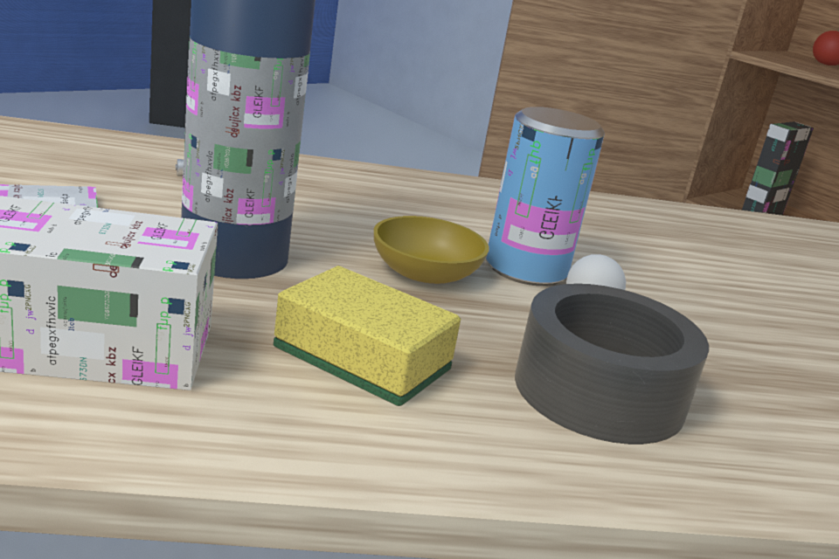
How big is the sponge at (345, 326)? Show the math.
True span ≈ 10.8 cm
Edge pixels: (278, 298), (448, 369)
Apparent span = √((448 − 278)² + (369 − 298)²) = 184 px
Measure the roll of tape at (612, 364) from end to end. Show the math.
True span ≈ 10.0 cm
Edge pixels: (523, 335), (694, 392)
Apparent span = √((694 − 523)² + (392 − 335)²) = 180 px
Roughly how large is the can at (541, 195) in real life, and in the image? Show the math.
True span ≈ 13.2 cm
Edge pixels: (520, 282), (563, 110)
Apparent span = √((563 − 520)² + (282 − 110)²) = 177 px
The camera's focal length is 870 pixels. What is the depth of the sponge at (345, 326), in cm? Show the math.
Distance from the camera = focal length × true span ÷ apparent span = 870 × 10.8 ÷ 184 = 51.1 cm
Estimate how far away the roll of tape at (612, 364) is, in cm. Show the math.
Distance from the camera = focal length × true span ÷ apparent span = 870 × 10.0 ÷ 180 = 48.3 cm
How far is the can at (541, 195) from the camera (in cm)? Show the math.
Distance from the camera = focal length × true span ÷ apparent span = 870 × 13.2 ÷ 177 = 64.9 cm
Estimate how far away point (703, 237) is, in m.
0.826
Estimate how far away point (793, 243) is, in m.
0.852
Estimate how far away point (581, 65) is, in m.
1.628
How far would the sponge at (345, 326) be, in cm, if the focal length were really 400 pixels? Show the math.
Distance from the camera = focal length × true span ÷ apparent span = 400 × 10.8 ÷ 184 = 23.5 cm
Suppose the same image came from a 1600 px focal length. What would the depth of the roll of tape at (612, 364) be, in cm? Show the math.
Distance from the camera = focal length × true span ÷ apparent span = 1600 × 10.0 ÷ 180 = 88.9 cm
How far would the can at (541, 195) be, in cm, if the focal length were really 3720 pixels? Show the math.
Distance from the camera = focal length × true span ÷ apparent span = 3720 × 13.2 ÷ 177 = 277.4 cm
